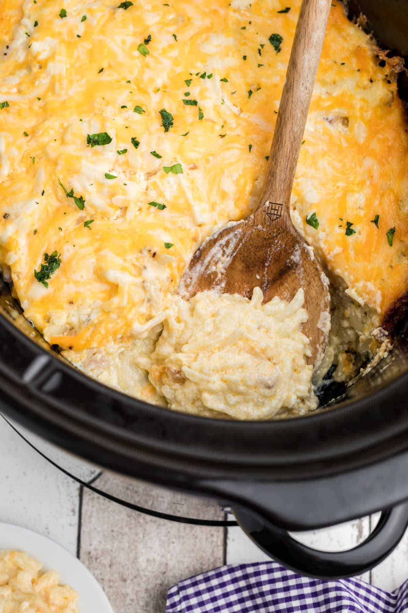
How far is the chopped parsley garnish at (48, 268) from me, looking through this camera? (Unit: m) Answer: 0.413 m
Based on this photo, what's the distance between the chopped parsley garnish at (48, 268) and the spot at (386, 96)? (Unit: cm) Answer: 18.1 cm
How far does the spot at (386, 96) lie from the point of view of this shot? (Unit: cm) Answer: 44.4 cm
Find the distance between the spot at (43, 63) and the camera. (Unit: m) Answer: 0.429 m
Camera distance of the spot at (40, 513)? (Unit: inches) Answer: 19.1 in
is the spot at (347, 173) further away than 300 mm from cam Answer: yes
